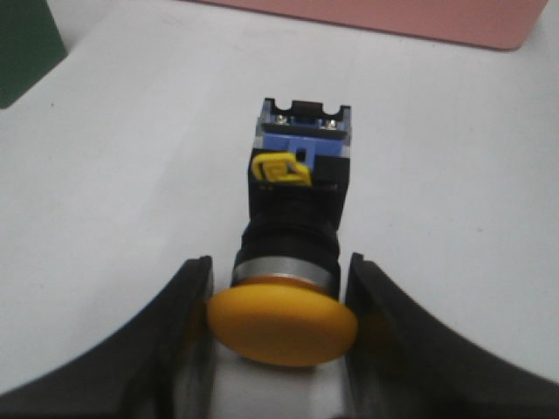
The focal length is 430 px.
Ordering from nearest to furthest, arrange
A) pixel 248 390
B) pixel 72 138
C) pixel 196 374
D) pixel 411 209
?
1. pixel 196 374
2. pixel 248 390
3. pixel 411 209
4. pixel 72 138

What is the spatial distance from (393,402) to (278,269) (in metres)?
0.039

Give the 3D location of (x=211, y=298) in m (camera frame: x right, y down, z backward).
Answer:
(-0.017, 0.026, -0.104)

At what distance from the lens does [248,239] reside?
0.390 ft

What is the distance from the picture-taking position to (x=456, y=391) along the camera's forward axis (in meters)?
0.060

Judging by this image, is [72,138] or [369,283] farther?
[72,138]

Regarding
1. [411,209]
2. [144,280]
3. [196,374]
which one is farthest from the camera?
[411,209]

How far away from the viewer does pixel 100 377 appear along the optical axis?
6.4cm

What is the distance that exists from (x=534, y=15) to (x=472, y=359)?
0.213m

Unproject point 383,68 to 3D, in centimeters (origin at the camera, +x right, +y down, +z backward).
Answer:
(5.6, -6.6, -23.2)

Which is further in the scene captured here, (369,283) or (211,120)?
(211,120)

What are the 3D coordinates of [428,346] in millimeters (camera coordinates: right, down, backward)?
(25, 27, -74)

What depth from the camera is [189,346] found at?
91mm

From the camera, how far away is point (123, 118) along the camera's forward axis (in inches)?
8.14

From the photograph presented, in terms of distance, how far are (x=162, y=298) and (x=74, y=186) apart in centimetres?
10.5

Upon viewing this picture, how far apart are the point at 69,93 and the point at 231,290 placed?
0.548 ft

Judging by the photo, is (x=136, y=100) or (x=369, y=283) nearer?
(x=369, y=283)

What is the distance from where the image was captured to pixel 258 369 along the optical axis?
0.432 feet

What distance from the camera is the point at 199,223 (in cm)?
16.7

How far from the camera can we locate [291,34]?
0.834 feet

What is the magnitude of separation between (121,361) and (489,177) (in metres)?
0.164

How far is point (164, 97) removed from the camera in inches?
8.56

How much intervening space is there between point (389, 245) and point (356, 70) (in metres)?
0.111
